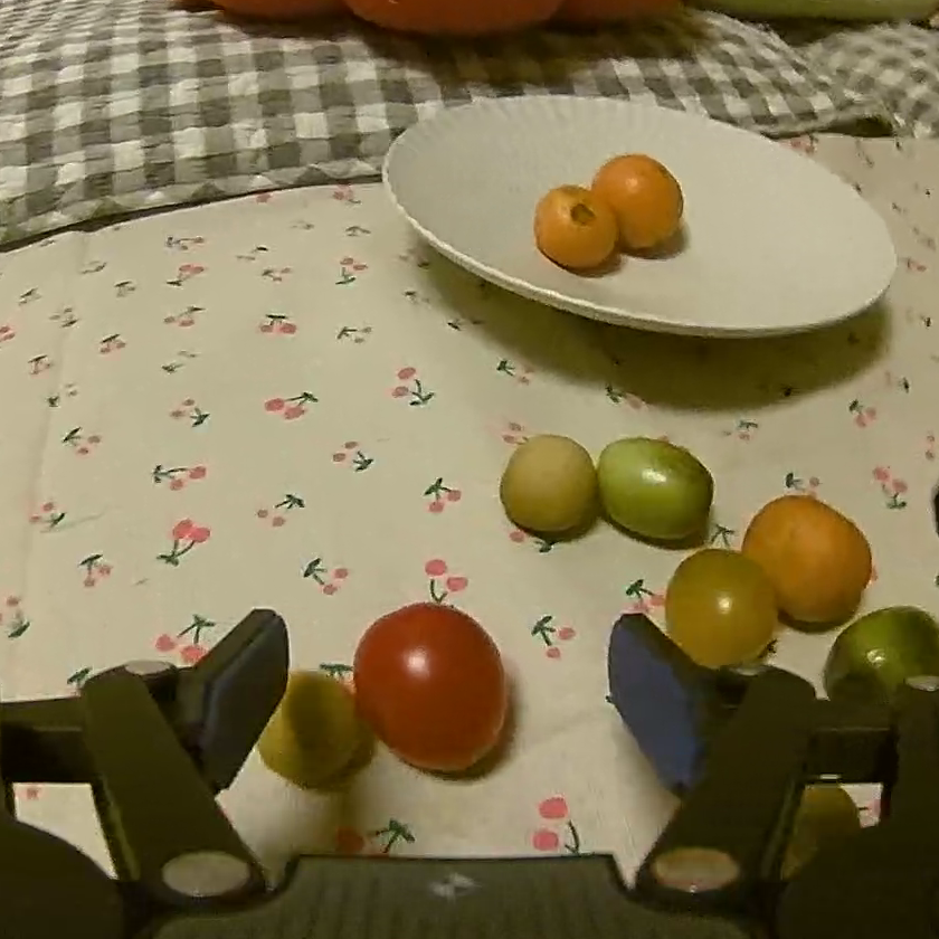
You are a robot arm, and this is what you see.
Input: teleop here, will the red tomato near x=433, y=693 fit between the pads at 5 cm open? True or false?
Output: true
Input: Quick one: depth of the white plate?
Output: about 33.6 cm
